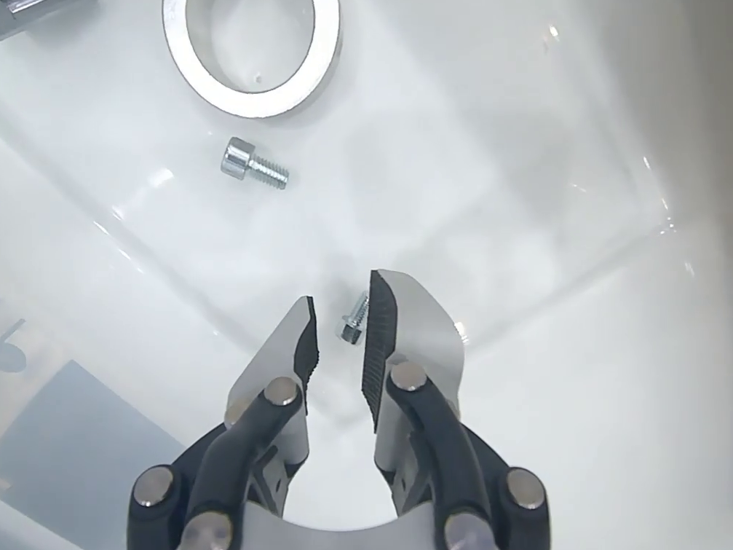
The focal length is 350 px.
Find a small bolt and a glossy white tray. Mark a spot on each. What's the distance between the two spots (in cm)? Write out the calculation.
Small bolt: at (354, 321), depth ≈ 15.8 cm
Glossy white tray: at (554, 191), depth ≈ 12.9 cm
Offset in the image plane ≈ 9.2 cm
Depth offset = 15.8 - 12.9 = 2.9 cm
Distance = √(offset in the image plane² + depth offset²) = √(9.2² + 2.9²) = 9.6 cm
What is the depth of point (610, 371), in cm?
16.2
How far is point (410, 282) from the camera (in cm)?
10.9
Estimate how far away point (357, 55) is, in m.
0.115
